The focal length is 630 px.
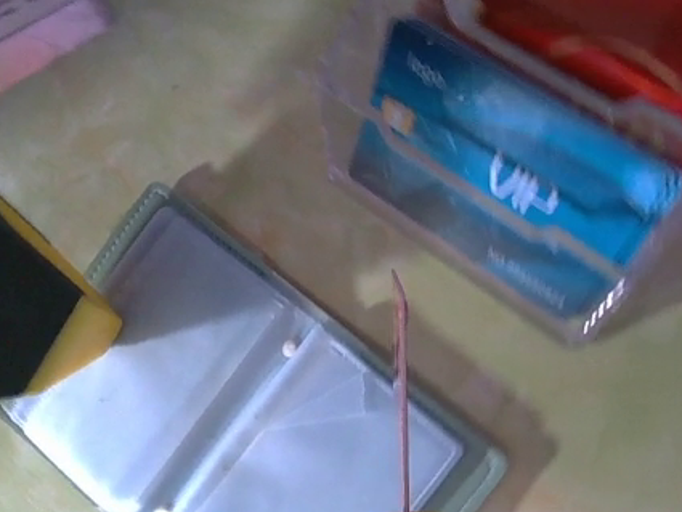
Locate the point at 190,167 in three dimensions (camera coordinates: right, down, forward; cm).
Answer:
(-5.5, -3.2, 24.0)

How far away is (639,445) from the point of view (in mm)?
178

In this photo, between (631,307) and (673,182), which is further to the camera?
(631,307)

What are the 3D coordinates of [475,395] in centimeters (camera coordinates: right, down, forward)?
(4.3, 4.5, 19.5)

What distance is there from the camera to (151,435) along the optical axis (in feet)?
0.703

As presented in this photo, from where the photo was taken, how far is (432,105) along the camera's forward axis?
17.9cm

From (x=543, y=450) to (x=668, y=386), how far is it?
0.043 meters

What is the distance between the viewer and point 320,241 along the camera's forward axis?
0.220 m

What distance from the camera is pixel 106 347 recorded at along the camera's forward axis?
223 millimetres

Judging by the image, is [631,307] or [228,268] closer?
[631,307]

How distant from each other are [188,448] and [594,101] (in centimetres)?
16.4

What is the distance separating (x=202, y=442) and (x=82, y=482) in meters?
0.052

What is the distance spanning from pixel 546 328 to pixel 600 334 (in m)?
0.017

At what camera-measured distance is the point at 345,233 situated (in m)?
0.218

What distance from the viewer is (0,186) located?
0.263 meters

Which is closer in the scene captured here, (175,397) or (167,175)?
(175,397)

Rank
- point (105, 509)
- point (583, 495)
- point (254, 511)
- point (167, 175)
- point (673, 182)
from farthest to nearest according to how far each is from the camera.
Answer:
point (167, 175)
point (105, 509)
point (254, 511)
point (583, 495)
point (673, 182)

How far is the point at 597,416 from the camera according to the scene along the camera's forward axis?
18.3 centimetres

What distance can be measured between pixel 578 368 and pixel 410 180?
0.259 feet

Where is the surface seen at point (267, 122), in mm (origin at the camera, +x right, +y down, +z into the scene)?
(-26, -48, 234)

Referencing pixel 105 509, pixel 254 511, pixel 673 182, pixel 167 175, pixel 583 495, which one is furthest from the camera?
pixel 167 175

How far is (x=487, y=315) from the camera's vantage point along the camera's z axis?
19.9cm
